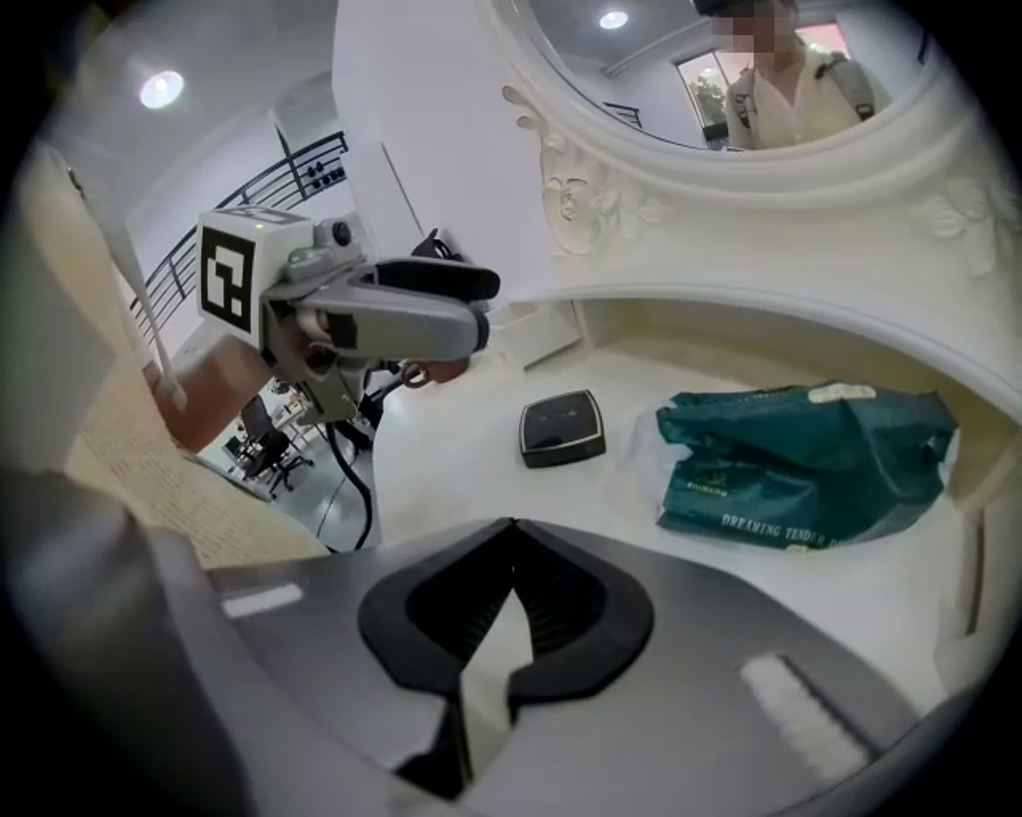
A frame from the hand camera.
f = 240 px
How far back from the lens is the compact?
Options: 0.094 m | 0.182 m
0.182 m
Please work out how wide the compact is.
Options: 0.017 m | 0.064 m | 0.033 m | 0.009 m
0.064 m
